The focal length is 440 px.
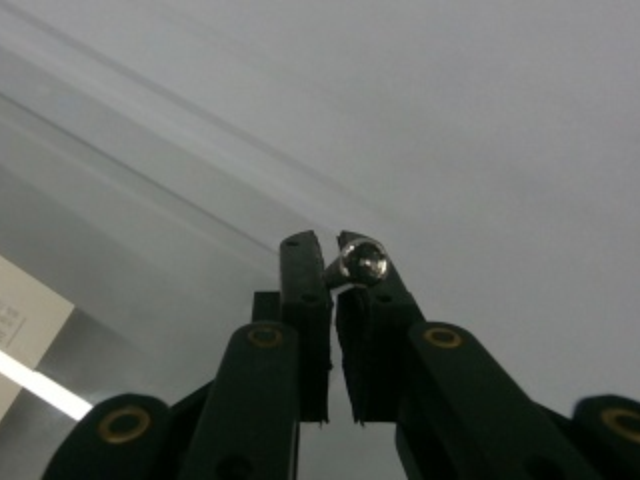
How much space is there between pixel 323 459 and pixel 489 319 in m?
0.075

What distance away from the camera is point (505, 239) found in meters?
0.165

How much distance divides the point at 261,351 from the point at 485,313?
0.112 m

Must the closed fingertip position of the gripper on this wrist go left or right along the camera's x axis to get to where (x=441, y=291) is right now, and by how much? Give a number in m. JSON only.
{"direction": "right", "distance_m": 0.042}

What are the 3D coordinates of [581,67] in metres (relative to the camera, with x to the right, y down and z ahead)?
(0.107, -0.072, 0.187)

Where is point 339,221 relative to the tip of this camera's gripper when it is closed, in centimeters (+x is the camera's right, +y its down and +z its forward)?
(0.6, -1.5, 4.7)

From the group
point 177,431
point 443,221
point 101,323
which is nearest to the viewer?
point 177,431

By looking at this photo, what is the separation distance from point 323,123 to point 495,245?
0.079 m

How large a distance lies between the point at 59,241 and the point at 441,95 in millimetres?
154

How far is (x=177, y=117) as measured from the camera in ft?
0.529

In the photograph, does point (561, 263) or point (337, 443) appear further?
point (561, 263)

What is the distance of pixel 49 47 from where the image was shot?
162 millimetres

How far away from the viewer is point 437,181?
0.549 feet

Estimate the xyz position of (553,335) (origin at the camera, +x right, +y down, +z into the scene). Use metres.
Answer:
(0.082, 0.034, 0.159)

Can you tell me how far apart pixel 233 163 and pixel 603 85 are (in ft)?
0.507

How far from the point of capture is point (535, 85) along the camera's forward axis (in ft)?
0.598

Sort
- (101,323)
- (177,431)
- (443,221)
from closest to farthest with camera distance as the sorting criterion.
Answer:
(177,431) → (101,323) → (443,221)

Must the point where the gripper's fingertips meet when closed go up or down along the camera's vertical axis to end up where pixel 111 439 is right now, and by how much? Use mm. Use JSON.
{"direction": "down", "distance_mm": 17}

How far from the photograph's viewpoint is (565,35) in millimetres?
190

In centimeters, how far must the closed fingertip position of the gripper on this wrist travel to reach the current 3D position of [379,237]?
5.2

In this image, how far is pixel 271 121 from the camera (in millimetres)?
165

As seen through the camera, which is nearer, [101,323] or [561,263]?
[101,323]

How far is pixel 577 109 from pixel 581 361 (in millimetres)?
99

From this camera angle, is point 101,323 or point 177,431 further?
point 101,323

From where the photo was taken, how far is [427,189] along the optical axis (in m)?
0.166

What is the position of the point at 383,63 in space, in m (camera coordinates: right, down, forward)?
(0.025, -0.071, 0.177)

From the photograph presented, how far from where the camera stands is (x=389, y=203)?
0.535 feet
